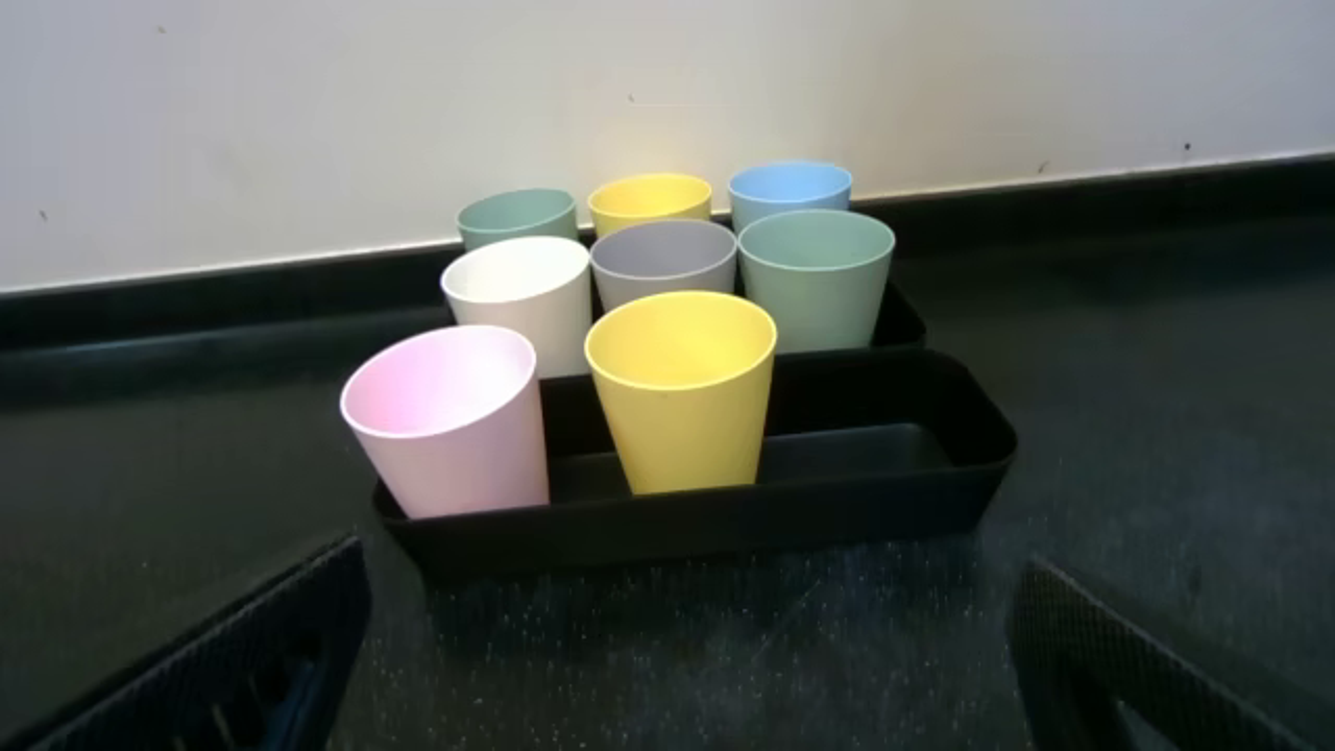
Query: Find the true width of the green cup seen at (814, 251). Report lengths in centimeters. Roughly is fine.
Result: I'd say 8 centimeters.
Query: Depth reading at the green cup seen at (814, 251), in centimeters? Roughly is fine.
Result: Roughly 42 centimeters from the viewpoint.
Query: Range to the black tray seen at (887, 449), in centimeters? Roughly is fine.
Result: It's roughly 35 centimeters from the lens.
